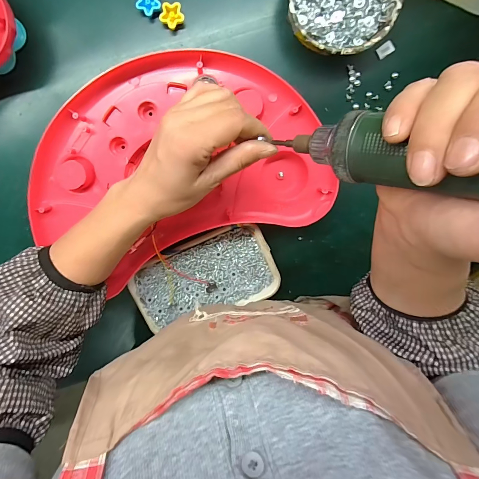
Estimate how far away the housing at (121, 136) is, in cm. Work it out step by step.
Endpoints: (29, 226), (320, 121)
True span ≈ 35.0 cm
Apparent span = sqrt((320 - 29)^2 + (226 - 121)^2) = 309 px
Focal length ≈ 300 px
Depth = focal length * true span / apparent span = 300 * 35.0 / 309 = 34.0 cm
